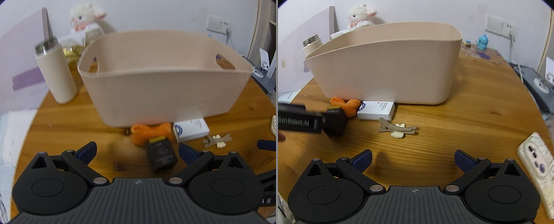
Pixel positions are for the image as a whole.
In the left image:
The z-distance from the camera to the black box at (161,157) is 154 millimetres.
Along the camera's viewing axis, the bench at (69,131) is 222 millimetres out.
The distance from the camera to point (172,115) comes out to 192 millimetres.
Comparing how far point (220,102) and point (200,71) are from the camera, the farther is point (220,102).
From the lens, point (169,148) is about 161 millimetres away.
The actual distance between point (200,71) and the black box at (161,157) is close to 114 millimetres.
In the comparison between point (96,156) and point (91,101), the closer to the camera is point (96,156).
